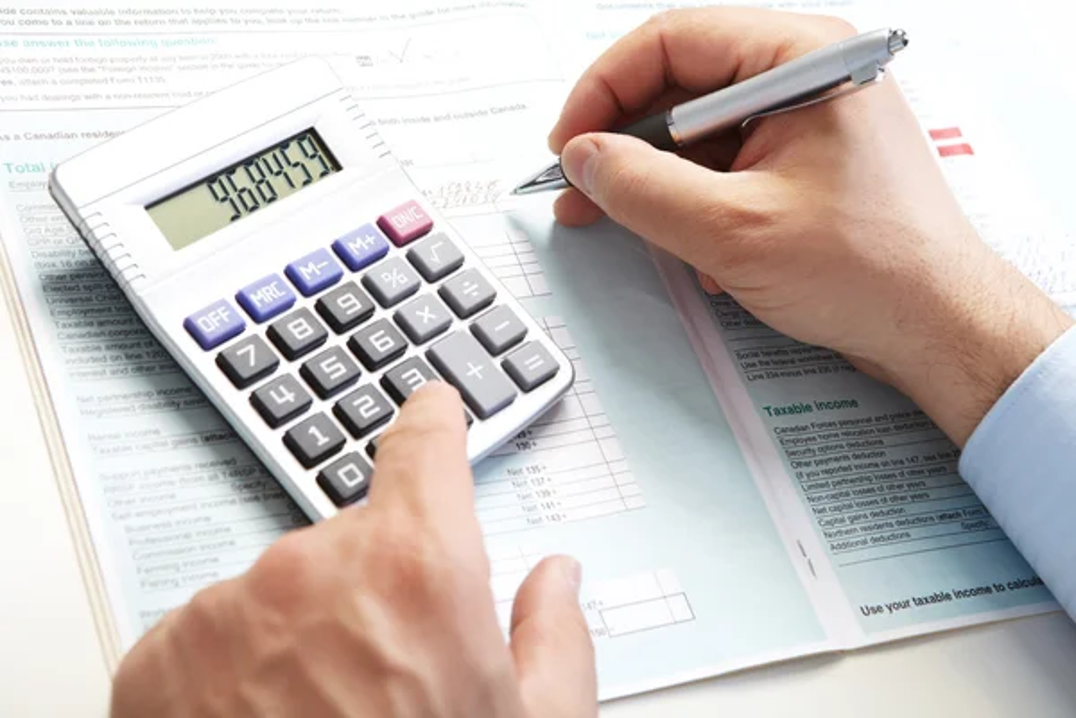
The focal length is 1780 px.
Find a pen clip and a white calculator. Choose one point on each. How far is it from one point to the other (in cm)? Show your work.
Pen clip: pixel (856, 85), depth ≈ 49.7 cm
White calculator: pixel (305, 277), depth ≈ 46.6 cm
Offset across the image ≈ 16.0 cm
Depth offset = 49.7 - 46.6 = 3.1 cm
Distance = sqrt(offset across the image^2 + depth offset^2) = sqrt(16.0^2 + 3.1^2) = 16.3 cm
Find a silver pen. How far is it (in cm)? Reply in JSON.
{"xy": [755, 97], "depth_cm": 50.3}
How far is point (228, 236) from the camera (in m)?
0.468
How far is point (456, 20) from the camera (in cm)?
56.1
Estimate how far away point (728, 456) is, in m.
0.484
